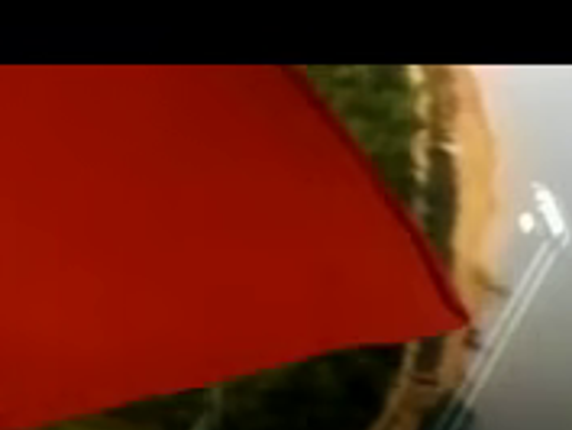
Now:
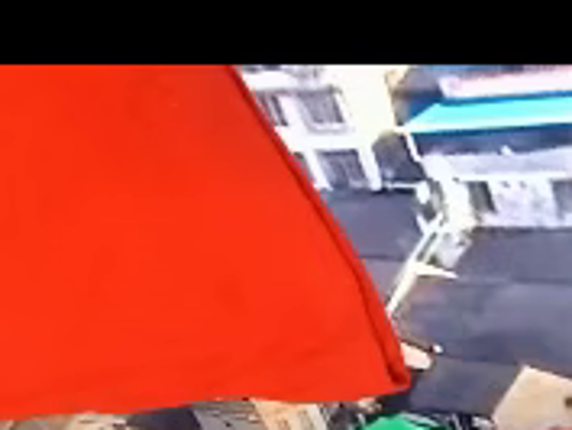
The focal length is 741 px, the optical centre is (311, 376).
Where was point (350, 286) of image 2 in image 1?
moved
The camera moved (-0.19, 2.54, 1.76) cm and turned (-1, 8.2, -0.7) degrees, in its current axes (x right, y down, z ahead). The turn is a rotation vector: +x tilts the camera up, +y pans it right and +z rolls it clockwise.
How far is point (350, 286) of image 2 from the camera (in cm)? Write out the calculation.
In image 1: it moved, so can't triangulate
Estimated depth ~ 27.4 cm
